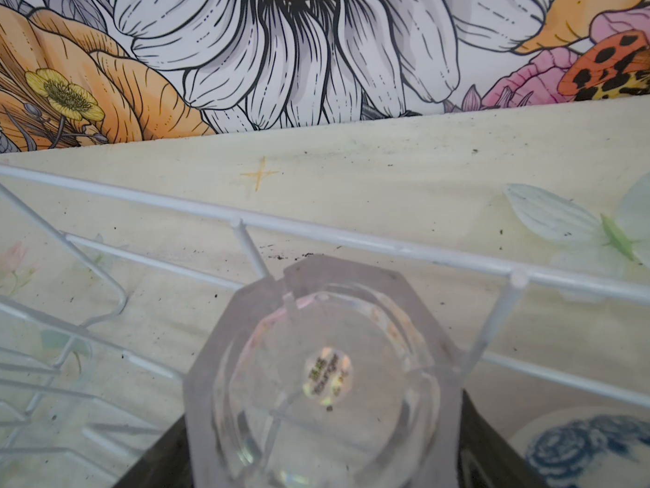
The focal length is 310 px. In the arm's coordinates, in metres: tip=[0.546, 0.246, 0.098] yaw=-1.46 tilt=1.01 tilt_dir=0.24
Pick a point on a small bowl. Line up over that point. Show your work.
Small bowl: pixel (590, 451)
Where the gripper would land: (357, 430)
Gap right in the picture ≈ 0.083 m
Gap up in the picture ≈ -0.008 m
Picture right, in the arm's axes = (cos(yaw), sin(yaw)) = (cos(-1.46), sin(-1.46)) = (0.111, -0.994)
Picture up, in the arm's axes = (-sin(yaw), cos(yaw)) = (0.994, 0.111)
Move = gap right × picture right + gap up × picture up = 0.083 × (0.111, -0.994) + (-0.008) × (0.994, 0.111) = (0.001, -0.083) m
Target = tip + move = (0.546, 0.246) + (0.001, -0.083) = (0.547, 0.163) m
Distance to move = √(0.001² + (-0.083)²) = 0.083 m
Lined up to begin with (within 0.02 m)? 0.083 ≥ 0.02, so no
